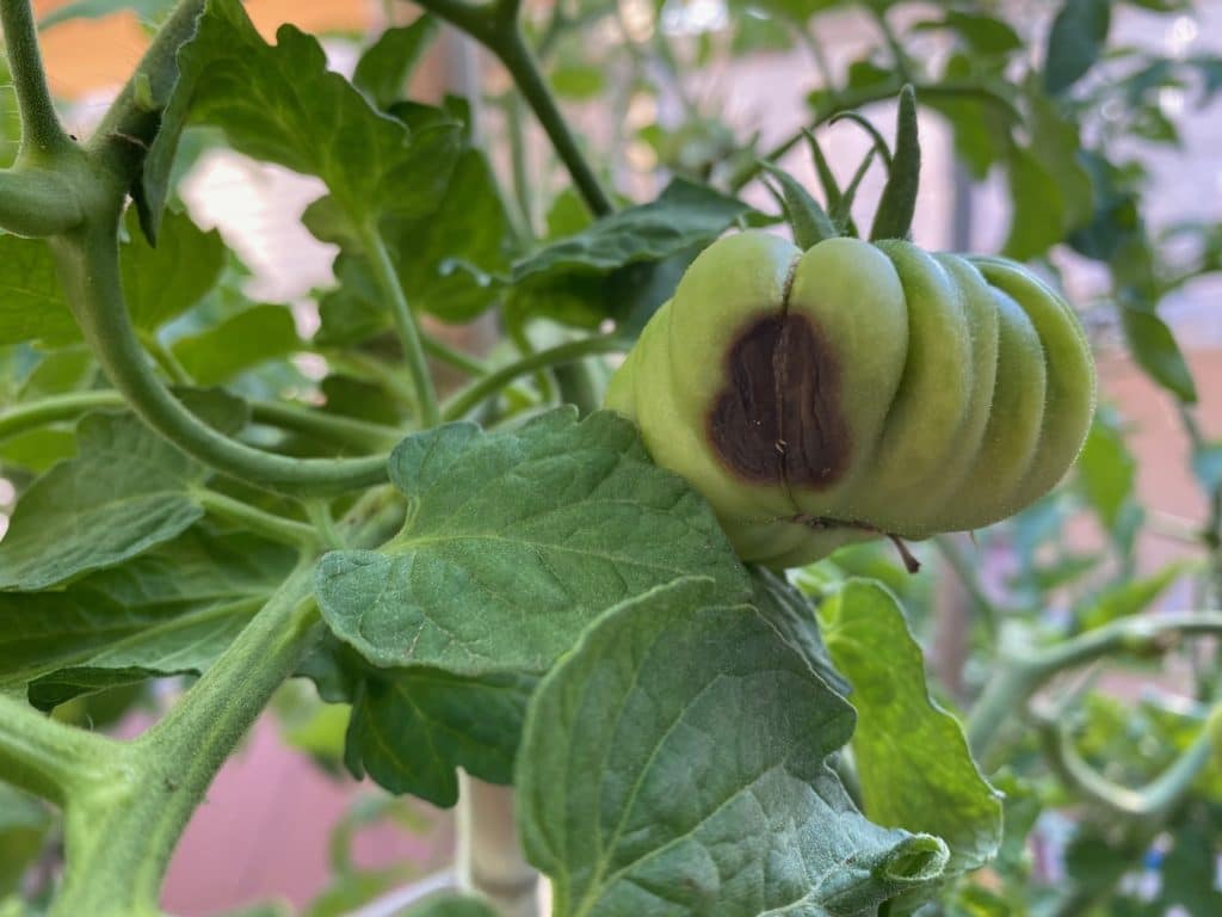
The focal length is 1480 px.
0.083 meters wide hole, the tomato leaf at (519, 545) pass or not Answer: yes
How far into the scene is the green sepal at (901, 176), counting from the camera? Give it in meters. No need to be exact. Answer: 0.23 meters
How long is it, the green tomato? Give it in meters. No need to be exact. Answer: 0.07 meters
